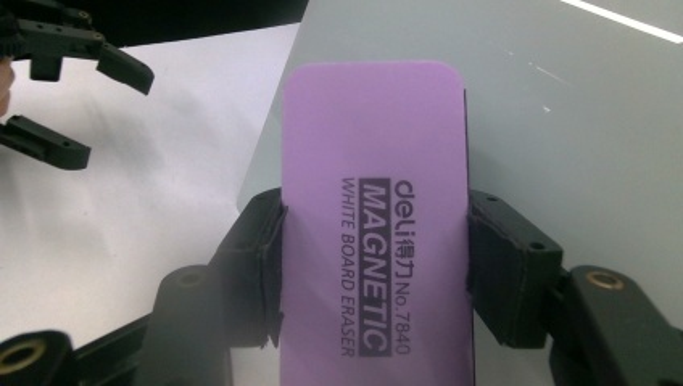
How far does the surface at (326, 335) lie from the point of view of this shot? Reply in plain English. It's 7.9 centimeters away.
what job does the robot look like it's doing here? Wiping a whiteboard
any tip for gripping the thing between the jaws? Hold it firmly by its two long sides and keep the wiping face flat against the board.
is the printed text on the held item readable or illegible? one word Readable
Looking at this photo, what's the depth of the surface at (395, 285)? Reply in plain English. 7.9 centimeters or so.
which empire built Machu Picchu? The Inca Empire
